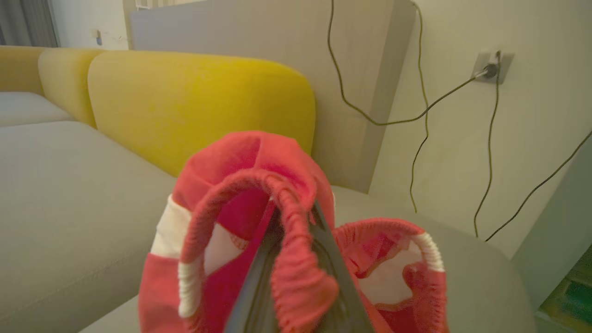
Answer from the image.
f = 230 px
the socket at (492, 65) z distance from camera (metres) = 0.631
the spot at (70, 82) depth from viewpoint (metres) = 1.141
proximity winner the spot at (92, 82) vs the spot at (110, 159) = spot at (110, 159)
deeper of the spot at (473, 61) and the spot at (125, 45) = spot at (125, 45)
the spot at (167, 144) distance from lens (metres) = 0.691
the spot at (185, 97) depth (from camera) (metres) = 0.589
